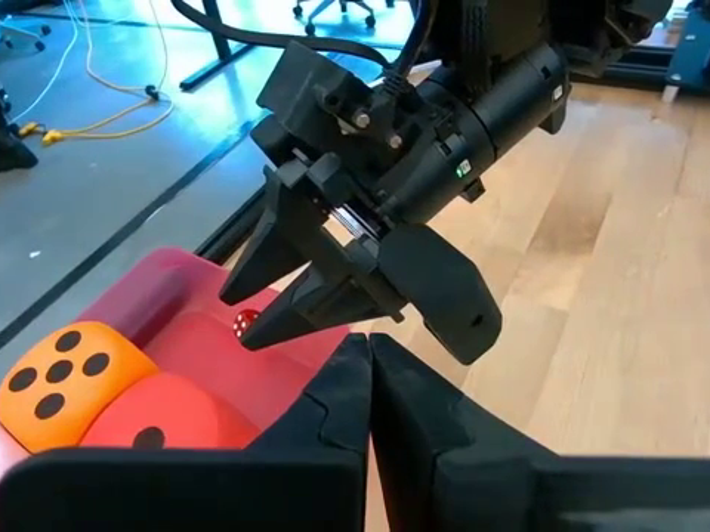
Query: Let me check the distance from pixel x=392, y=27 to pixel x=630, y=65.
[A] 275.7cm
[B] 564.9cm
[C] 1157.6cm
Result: A
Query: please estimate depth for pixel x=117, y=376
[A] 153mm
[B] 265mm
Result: B
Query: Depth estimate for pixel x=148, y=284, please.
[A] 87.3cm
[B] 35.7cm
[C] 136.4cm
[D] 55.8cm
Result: B
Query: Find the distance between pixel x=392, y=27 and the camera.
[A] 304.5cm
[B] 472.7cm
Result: A
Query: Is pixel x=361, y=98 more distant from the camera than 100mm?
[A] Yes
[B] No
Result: A
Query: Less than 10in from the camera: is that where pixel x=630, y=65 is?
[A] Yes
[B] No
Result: B
